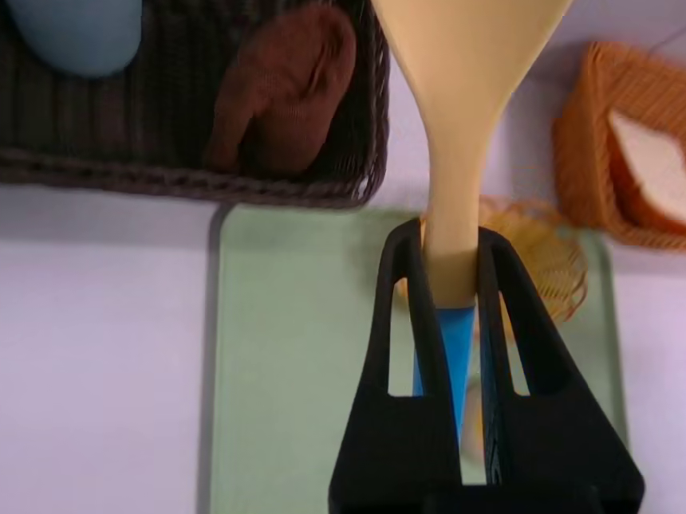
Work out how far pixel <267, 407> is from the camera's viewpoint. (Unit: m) I'd say 0.378 m.
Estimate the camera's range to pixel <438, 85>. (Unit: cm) 10.1 cm.
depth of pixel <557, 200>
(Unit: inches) Around 19.6 in.
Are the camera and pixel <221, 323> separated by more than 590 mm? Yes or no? No
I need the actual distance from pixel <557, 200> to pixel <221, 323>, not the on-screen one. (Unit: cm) The distance is about 34.2 cm.
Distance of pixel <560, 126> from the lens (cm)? It's about 49.9 cm away.
